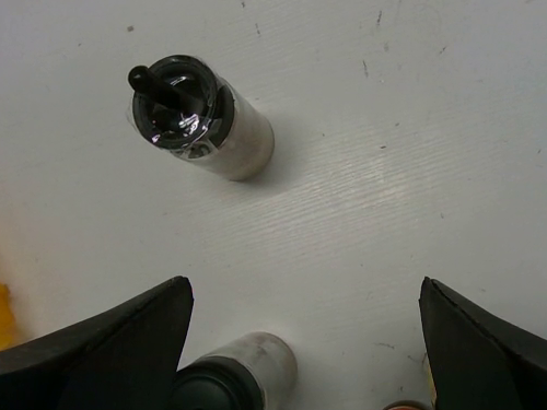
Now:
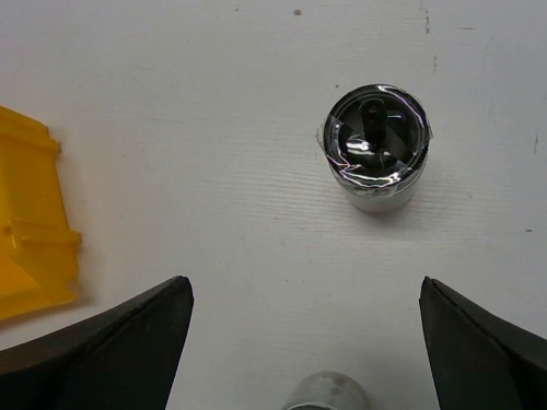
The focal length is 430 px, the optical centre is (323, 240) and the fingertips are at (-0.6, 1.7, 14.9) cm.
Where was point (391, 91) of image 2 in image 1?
[176, 58]
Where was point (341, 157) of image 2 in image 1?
[155, 131]
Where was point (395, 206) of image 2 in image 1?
[257, 165]
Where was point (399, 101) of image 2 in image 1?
[185, 65]
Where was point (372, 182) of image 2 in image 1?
[182, 142]
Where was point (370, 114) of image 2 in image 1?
[137, 80]
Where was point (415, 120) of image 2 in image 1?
[203, 77]
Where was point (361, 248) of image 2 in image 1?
[244, 214]
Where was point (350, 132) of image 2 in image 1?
[153, 107]
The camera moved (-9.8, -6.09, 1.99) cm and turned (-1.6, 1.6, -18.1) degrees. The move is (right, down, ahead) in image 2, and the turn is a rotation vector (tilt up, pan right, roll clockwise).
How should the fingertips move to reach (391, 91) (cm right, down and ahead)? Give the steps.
Match in image 1: (176, 58)
Lens distortion: small
With the camera's turn undone = (176, 58) rotated by (1.6, -1.6, 18.1) degrees = (228, 3)
Parallax in x = 228 - 391 = -163 px
Pixels from centre = 228 - 323 = -95 px
Depth = (focal length * move right - pixels from centre * move ahead) / parallax = (430 * (-9.8) - (-95) * 1.99) / (-163) = (-4214 - (-189.05)) / (-163) = -4024.95 / (-163) = 24.7 cm
Right of the camera = (x - centre x) * depth / focal length = (391 - 323) * 24.7 / 430 = 3.9 cm
Down from the camera = (y - centre y) * depth / focal length = (91 - 240) * 24.7 / 430 = -8.6 cm
From the fingertips = (right, down, depth) - fingertips = (3.9, -8.6, 24.7) - (-0.6, 1.7, 14.9) = (4.5, -10.3, 9.8) cm
Would the fingertips close on that exact spot? no
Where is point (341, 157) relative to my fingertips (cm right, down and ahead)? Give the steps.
Match in image 1: (155, 131)
Lens distortion: small
With the camera's turn undone = (155, 131) rotated by (1.6, -1.6, 18.1) degrees = (185, 67)
Parallax in x = 185 - 341 = -156 px
Pixels from centre = 185 - 323 = -138 px
Depth = (focal length * move right - pixels from centre * move ahead) / parallax = (430 * (-9.8) - (-138) * 1.99) / (-156) = (-4214 - (-274.62)) / (-156) = -3939.38 / (-156) = 25.3 cm
Right of the camera = (x - centre x) * depth / focal length = (341 - 323) * 25.3 / 430 = 1.1 cm
Down from the camera = (y - centre y) * depth / focal length = (157 - 240) * 25.3 / 430 = -4.9 cm
From the fingertips = (right, down, depth) - fingertips = (1.1, -4.9, 25.3) - (-0.6, 1.7, 14.9) = (1.7, -6.6, 10.4) cm
Would the fingertips close on that exact spot? no
